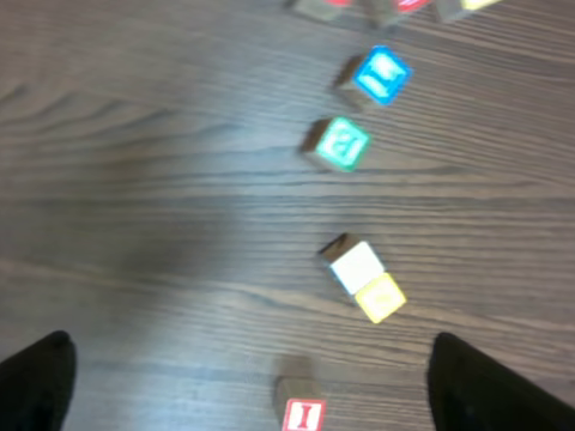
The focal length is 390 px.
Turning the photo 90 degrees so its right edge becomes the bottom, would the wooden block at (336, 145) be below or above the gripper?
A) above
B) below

B

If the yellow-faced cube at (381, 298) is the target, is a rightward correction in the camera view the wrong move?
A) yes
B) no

B

